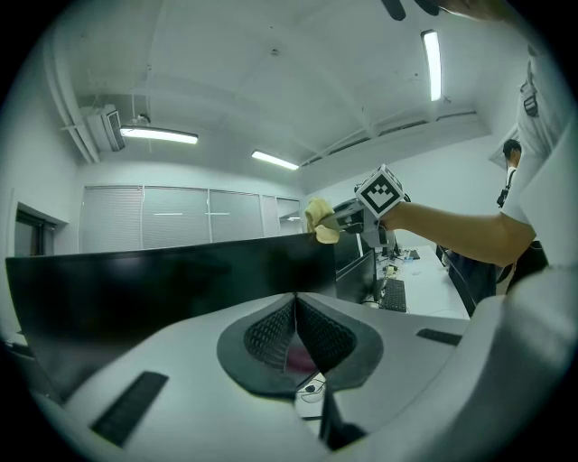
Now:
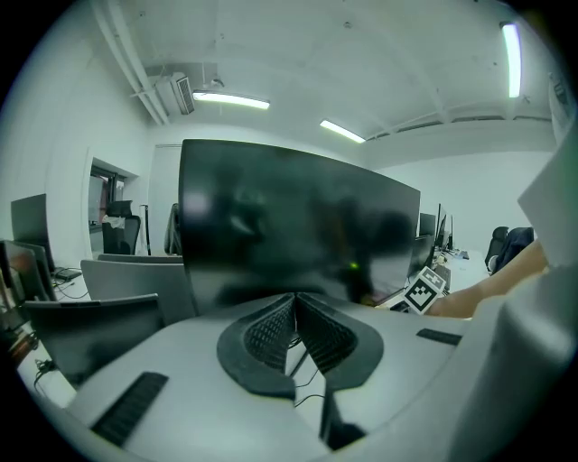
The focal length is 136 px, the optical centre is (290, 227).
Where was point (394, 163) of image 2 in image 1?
[328, 184]
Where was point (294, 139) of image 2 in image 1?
[228, 172]
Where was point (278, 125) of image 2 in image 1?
[210, 160]
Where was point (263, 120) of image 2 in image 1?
[194, 155]
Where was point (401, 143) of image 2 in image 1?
[332, 164]
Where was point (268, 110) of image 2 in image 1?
[198, 145]
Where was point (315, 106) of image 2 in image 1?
[247, 137]
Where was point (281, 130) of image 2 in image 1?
[213, 164]
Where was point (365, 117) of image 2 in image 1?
[296, 145]
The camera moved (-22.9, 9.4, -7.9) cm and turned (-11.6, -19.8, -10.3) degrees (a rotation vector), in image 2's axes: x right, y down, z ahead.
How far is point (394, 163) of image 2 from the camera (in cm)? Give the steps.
In image 1: (328, 184)
Lens distortion: too large to triangulate
Estimated depth: about 289.6 cm
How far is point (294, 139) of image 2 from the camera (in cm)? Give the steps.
In image 1: (228, 172)
Lens distortion: too large to triangulate
Estimated depth: about 273.3 cm
